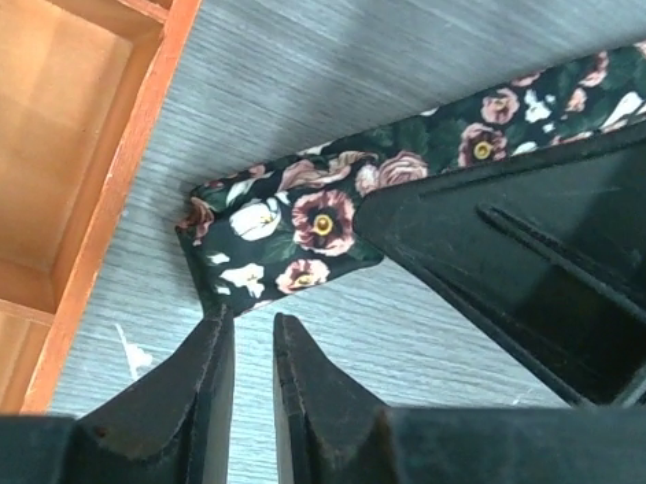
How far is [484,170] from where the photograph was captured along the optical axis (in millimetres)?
148

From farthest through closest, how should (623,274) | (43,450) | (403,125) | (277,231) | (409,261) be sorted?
(403,125)
(277,231)
(409,261)
(623,274)
(43,450)

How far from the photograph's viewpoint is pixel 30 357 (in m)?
0.163

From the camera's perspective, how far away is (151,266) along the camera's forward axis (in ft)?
0.673

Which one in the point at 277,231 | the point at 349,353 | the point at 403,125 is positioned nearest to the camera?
the point at 277,231

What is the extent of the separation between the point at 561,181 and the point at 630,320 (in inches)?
1.31

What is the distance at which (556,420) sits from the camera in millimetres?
35

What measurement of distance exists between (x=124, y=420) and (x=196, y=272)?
0.124 m

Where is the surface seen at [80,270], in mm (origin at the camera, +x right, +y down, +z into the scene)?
(-63, 7, 147)

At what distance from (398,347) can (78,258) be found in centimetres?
15.6

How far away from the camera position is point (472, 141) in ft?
0.798

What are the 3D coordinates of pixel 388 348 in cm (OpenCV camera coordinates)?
(2.8, 4.7, 26.1)

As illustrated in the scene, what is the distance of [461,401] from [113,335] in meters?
0.168

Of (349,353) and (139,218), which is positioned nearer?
(139,218)

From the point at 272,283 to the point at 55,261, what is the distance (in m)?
0.071

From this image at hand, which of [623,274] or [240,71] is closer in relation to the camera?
[623,274]

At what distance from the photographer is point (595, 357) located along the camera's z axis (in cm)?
13.8

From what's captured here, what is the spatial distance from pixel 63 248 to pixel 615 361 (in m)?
0.152

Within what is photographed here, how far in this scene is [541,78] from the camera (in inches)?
10.05

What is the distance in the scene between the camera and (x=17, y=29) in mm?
168

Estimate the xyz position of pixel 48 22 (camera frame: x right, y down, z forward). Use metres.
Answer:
(-0.083, -0.066, 0.172)

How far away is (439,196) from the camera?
0.502 feet

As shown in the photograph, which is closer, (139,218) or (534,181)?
(534,181)
